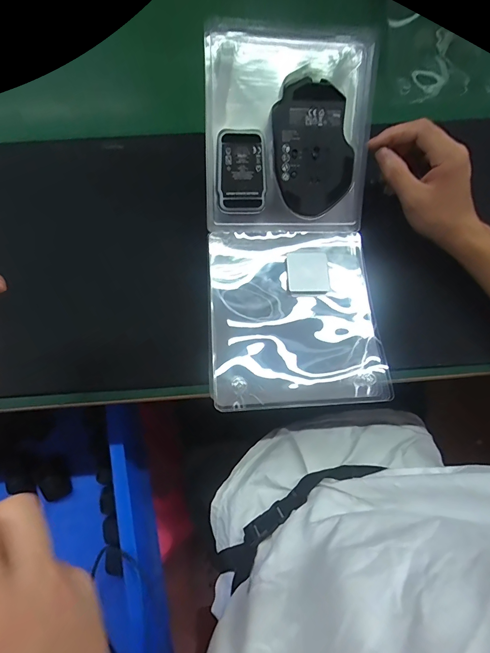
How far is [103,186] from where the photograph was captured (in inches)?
15.75

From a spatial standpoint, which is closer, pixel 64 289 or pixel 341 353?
pixel 341 353

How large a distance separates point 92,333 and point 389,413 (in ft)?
1.381

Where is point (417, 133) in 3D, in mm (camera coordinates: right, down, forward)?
(160, -179, 322)

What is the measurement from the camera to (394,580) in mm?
235

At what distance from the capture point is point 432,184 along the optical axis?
1.108 ft

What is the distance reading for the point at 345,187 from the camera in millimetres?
342

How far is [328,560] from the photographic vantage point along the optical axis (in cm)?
27.6

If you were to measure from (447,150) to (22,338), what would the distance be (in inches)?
17.66

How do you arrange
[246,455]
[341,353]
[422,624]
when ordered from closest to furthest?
[422,624] < [341,353] < [246,455]

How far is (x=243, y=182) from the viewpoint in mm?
328

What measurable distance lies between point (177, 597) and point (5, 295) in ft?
2.473

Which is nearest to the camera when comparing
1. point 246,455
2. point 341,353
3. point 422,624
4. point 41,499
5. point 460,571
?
point 422,624

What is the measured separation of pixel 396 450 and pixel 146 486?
0.390 metres

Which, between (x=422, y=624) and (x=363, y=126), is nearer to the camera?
(x=422, y=624)

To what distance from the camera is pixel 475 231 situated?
1.139 ft

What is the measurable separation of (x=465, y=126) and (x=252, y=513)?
1.818ft

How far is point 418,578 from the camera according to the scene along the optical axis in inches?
9.06

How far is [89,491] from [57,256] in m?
0.415

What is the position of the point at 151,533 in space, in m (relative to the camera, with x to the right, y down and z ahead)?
(-0.149, 0.333, 0.556)

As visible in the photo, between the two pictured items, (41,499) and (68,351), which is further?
(41,499)

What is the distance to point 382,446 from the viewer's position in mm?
461

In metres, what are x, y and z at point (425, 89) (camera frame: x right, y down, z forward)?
(0.232, -0.305, 0.446)
